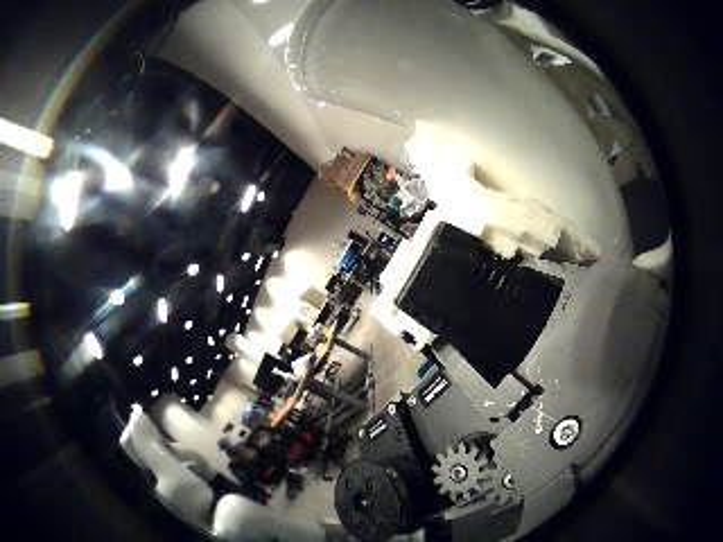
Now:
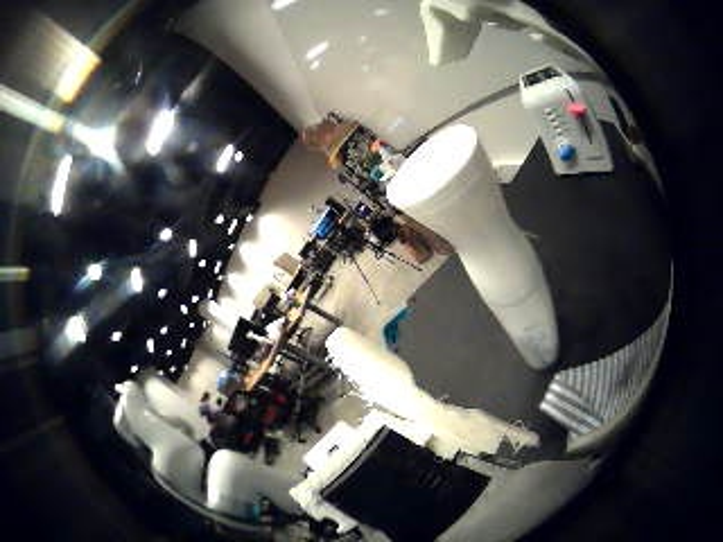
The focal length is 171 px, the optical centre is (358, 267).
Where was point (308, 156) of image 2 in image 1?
[326, 193]
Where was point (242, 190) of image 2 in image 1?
[267, 228]
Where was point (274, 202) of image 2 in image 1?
[298, 238]
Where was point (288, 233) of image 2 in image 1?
[313, 269]
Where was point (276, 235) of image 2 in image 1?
[302, 271]
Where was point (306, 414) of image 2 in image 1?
[332, 452]
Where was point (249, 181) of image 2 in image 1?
[273, 220]
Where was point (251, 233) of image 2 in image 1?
[278, 269]
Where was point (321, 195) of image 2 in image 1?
[343, 230]
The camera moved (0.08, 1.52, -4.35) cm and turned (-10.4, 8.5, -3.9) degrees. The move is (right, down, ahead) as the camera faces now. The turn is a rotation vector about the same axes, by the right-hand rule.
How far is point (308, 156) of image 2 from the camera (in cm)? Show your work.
In image 1: (326, 193)
Lens distortion: too large to triangulate
Depth: about 541.2 cm
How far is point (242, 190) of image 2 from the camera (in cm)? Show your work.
In image 1: (267, 228)
Lens distortion: too large to triangulate
Depth: about 467.2 cm
